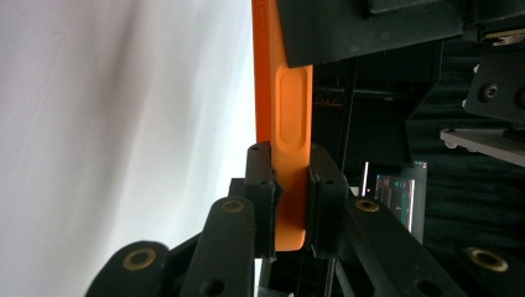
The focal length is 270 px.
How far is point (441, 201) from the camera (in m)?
2.212
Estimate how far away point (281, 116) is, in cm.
8.4
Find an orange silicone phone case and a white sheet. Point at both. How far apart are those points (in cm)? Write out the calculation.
Orange silicone phone case: pixel (282, 83), depth: about 8.0 cm
White sheet: pixel (128, 121), depth: about 14.5 cm
Offset across the image: about 7.9 cm
Depth offset = 14.5 - 8.0 = 6.5 cm
Distance = sqrt(offset across the image^2 + depth offset^2) = sqrt(7.9^2 + 6.5^2) = 10.2 cm
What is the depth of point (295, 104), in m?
0.083
